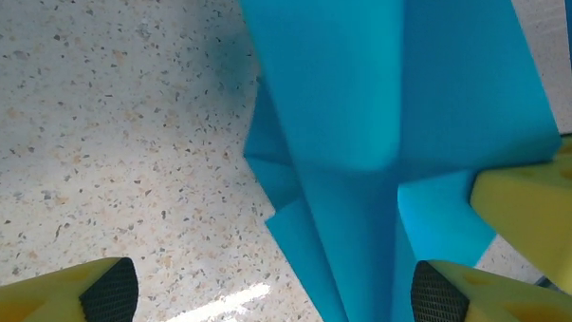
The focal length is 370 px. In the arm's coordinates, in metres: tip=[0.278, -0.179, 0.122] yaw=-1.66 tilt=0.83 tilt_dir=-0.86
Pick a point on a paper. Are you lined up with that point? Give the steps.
Paper: at (399, 89)
Where the gripper would land if lowered vertically: (139, 226)
Error right in the picture ≈ 0.069 m
Error up in the picture ≈ 0.058 m
Picture right, in the arm's axes = (cos(yaw), sin(yaw)) = (cos(-1.66), sin(-1.66)) = (-0.089, -0.996)
Picture up, in the arm's axes = (-sin(yaw), cos(yaw)) = (0.996, -0.089)
Move = error right · picture right + error up · picture up = 0.069 · (-0.089, -0.996) + 0.058 · (0.996, -0.089) = (0.052, -0.074) m
Goal = tip + move = (0.278, -0.179) + (0.052, -0.074) = (0.330, -0.253) m
Length of the move = √(0.052² + (-0.074)²) = 0.090 m
Lined up (within 0.02 m)? 0.090 ≥ 0.02, so no
